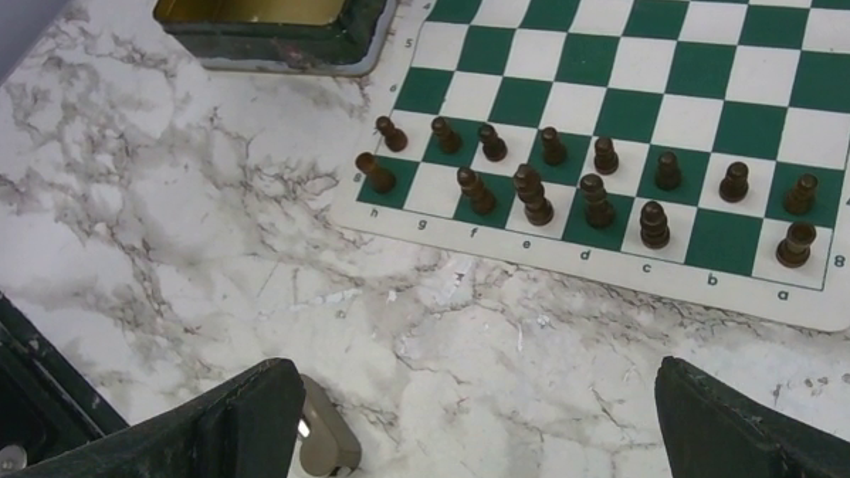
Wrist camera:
[INFO] the board located at x=708, y=54 from gripper fingertips: 12.9 inches.
